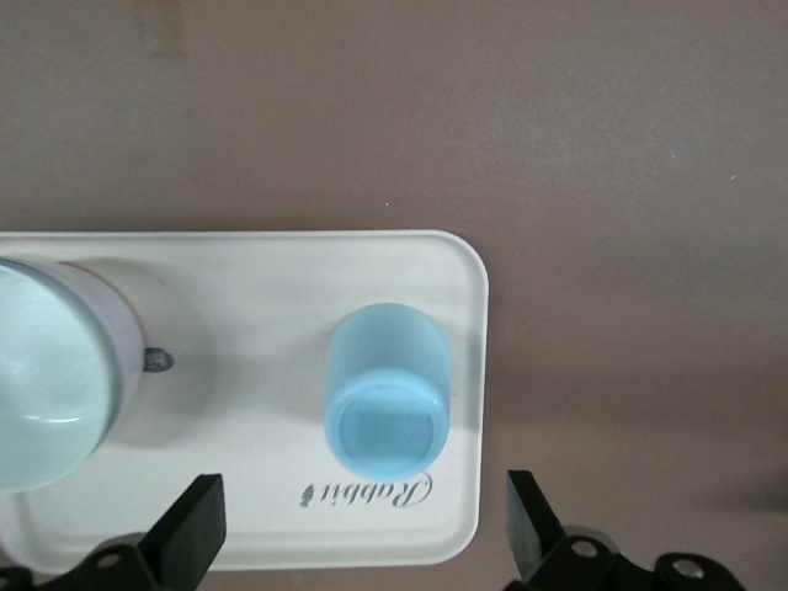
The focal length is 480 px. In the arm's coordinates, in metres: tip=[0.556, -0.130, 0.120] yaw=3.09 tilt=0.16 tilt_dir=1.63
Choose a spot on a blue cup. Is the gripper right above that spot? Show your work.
Blue cup: at (384, 408)
Where the gripper would land: (372, 420)
Gap right in the image ≈ 0.005 m
Gap up in the image ≈ 0.005 m
Image right, in the arm's axes = (cos(yaw), sin(yaw)) = (cos(3.09), sin(3.09)) = (-0.999, 0.052)
Image up, in the arm's axes = (-sin(yaw), cos(yaw)) = (-0.052, -0.999)
Move = gap right × image right + gap up × image up = 0.005 × (-0.999, 0.052) + 0.005 × (-0.052, -0.999) = (-0.005, -0.005) m
Goal = tip + move = (0.556, -0.130) + (-0.005, -0.005) = (0.551, -0.135) m
Distance to move = √((-0.005)² + (-0.005)²) = 0.007 m
Lined up (within 0.02 m)? 0.007 < 0.02, so yes
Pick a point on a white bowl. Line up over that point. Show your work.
White bowl: at (43, 382)
Where the gripper would land: (372, 420)
Gap right in the image ≈ -0.191 m
Gap up in the image ≈ -0.008 m, after correcting for the viewing angle (in raw pixels, the point is above the landing spot)
Image right, in the arm's axes = (cos(yaw), sin(yaw)) = (cos(3.09), sin(3.09)) = (-0.999, 0.052)
Image up, in the arm's axes = (-sin(yaw), cos(yaw)) = (-0.052, -0.999)
Move = gap right × image right + gap up × image up = -0.191 × (-0.999, 0.052) + (-0.008) × (-0.052, -0.999) = (0.191, -0.002) m
Goal = tip + move = (0.556, -0.130) + (0.191, -0.002) = (0.747, -0.132) m
Distance to move = √(0.191² + (-0.002)²) = 0.191 m
Lined up already (within 0.02 m)? 0.191 ≥ 0.02, so no
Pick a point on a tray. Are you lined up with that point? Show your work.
Tray: at (245, 517)
Where the gripper would land: (372, 420)
Gap right in the image ≈ -0.090 m
Gap up in the image ≈ -0.115 m
Image right, in the arm's axes = (cos(yaw), sin(yaw)) = (cos(3.09), sin(3.09)) = (-0.999, 0.052)
Image up, in the arm's axes = (-sin(yaw), cos(yaw)) = (-0.052, -0.999)
Move = gap right × image right + gap up × image up = -0.090 × (-0.999, 0.052) + (-0.115) × (-0.052, -0.999) = (0.096, 0.110) m
Goal = tip + move = (0.556, -0.130) + (0.096, 0.110) = (0.652, -0.020) m
Distance to move = √(0.096² + 0.110²) = 0.146 m
Lined up (within 0.02 m)? 0.146 ≥ 0.02, so no
